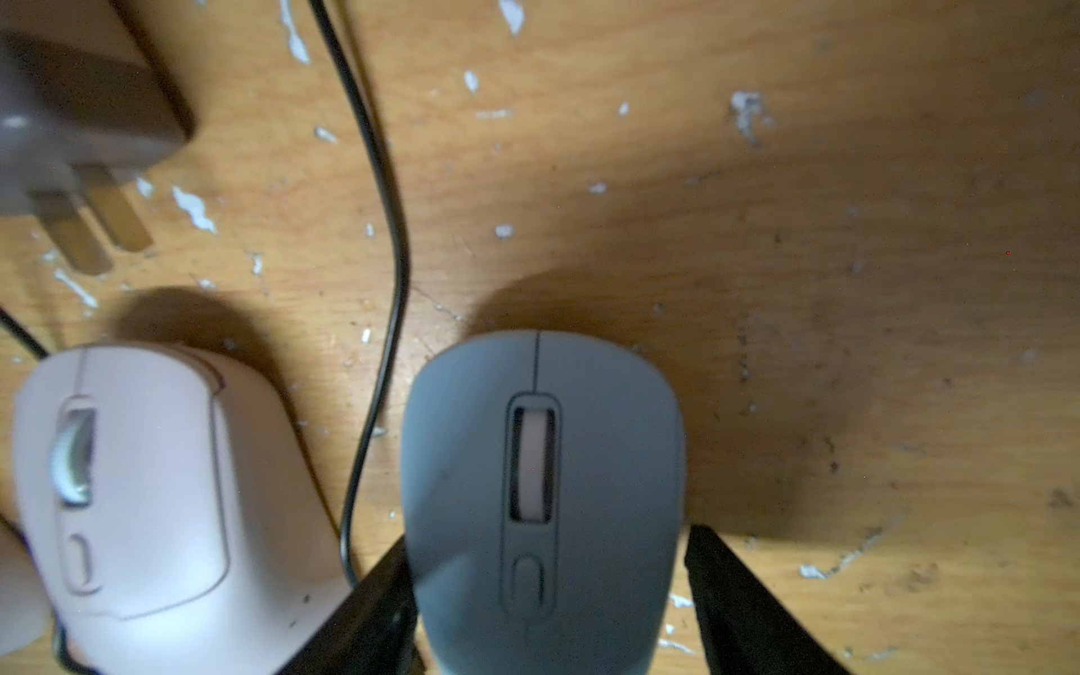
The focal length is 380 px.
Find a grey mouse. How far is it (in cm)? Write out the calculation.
Location: (545, 441)
Endpoints: (403, 502), (682, 502)
Apparent span = 682 - 403 = 279 px
Physical span ≈ 5.2 cm
Distance from the camera = focal length · physical span / apparent span = 380 · 5.2 / 279 = 7.1 cm
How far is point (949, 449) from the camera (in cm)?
8.7
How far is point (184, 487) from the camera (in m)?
0.080
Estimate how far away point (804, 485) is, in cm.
9.4
